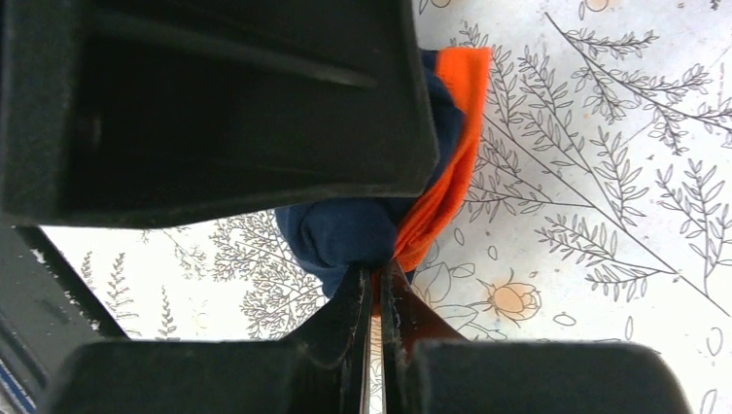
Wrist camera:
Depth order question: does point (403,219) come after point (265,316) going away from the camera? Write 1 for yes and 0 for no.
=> 0
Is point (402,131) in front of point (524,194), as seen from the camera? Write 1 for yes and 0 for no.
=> 1
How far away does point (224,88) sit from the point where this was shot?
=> About 6 centimetres.
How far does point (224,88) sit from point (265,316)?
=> About 15 centimetres.
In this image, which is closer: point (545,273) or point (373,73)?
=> Point (373,73).
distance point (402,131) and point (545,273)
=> About 11 centimetres.
